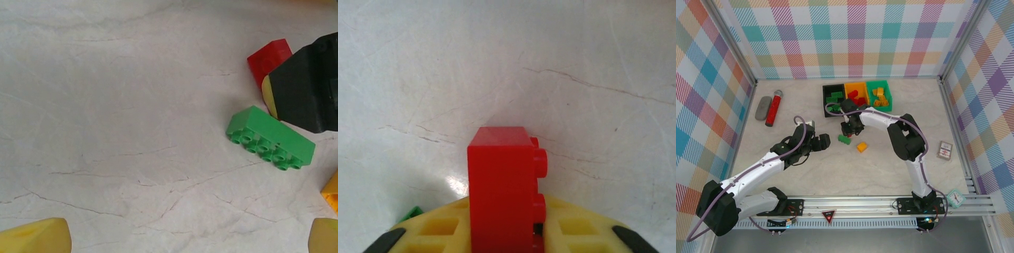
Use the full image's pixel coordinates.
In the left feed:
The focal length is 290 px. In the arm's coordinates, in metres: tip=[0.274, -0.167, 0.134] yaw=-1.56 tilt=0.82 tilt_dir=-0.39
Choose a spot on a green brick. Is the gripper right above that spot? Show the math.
Green brick: at (270, 138)
Going straight down, the gripper lands at: (124, 221)
Offset right in the picture ≈ 0.100 m
Offset up in the picture ≈ 0.058 m
Picture right, in the arm's axes = (cos(yaw), sin(yaw)) = (cos(-1.56), sin(-1.56)) = (0.011, -1.000)
Picture up, in the arm's axes = (-sin(yaw), cos(yaw)) = (1.000, 0.011)
Move = offset right × picture right + offset up × picture up = 0.100 × (0.011, -1.000) + 0.058 × (1.000, 0.011) = (0.059, -0.099) m
Target = tip + move = (0.274, -0.167) + (0.059, -0.099) = (0.333, -0.266) m
Length of the move = √(0.059² + (-0.099)²) = 0.115 m
Lined up (within 0.02 m)? 0.115 ≥ 0.02, so no
